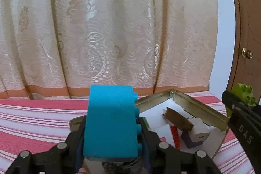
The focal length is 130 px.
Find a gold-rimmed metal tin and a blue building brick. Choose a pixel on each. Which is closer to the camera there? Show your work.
Gold-rimmed metal tin: pixel (198, 107), depth ≈ 26.9 cm
Blue building brick: pixel (111, 123), depth ≈ 8.9 cm
Comparison: 8.9 < 26.9
Answer: blue building brick
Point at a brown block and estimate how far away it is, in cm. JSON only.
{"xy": [177, 119], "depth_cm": 23.3}
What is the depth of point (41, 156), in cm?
6.7
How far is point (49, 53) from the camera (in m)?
0.313
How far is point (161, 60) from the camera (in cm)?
35.4
